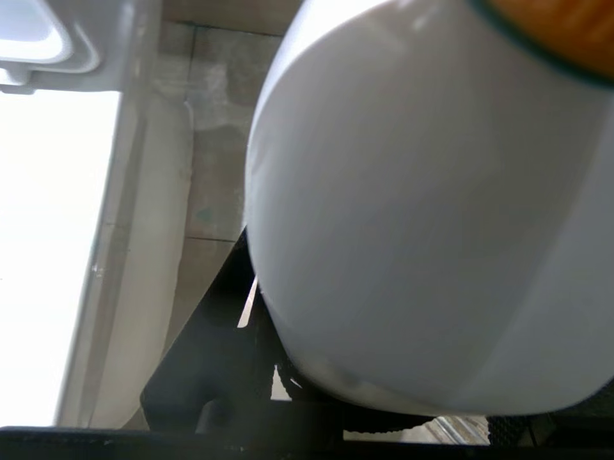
Prompt: How far does the spot at 185,303 sit from the spot at 113,50? Use millimetres. Number only.
Response: 457

Prompt: How far off is the spot at 128,65 from whoever took this picture? Use millimetres. Number only.
Response: 267

Prompt: Which has the larger depth value, the spot at 193,99 or the spot at 2,132?
Response: spot at 193,99

